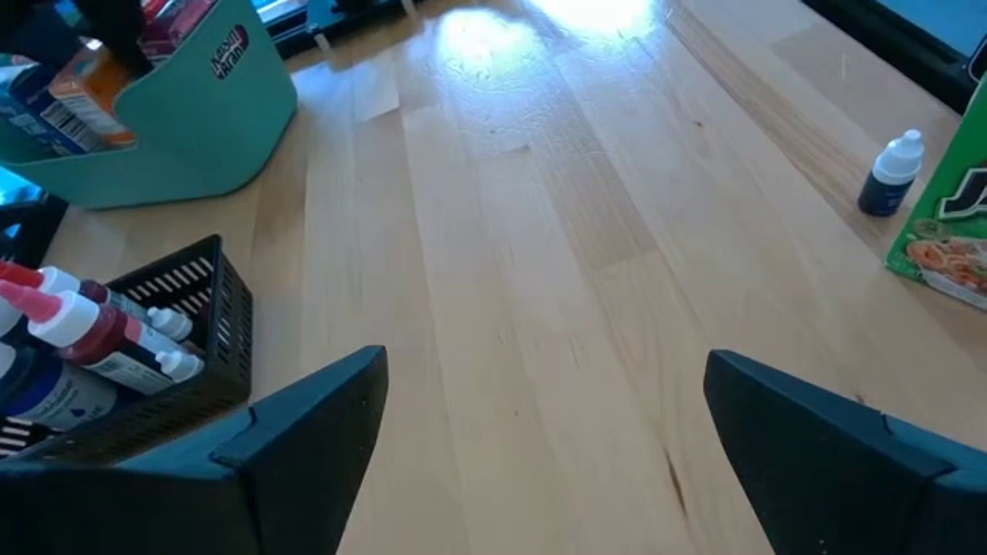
gap between jaw tips and the teal bin at <207, 110>? I need it in inches. Format: JSON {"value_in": 16}
The red-capped bottle at <104, 339> closer than 20 inches to the fingertips? Format: JSON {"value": true}
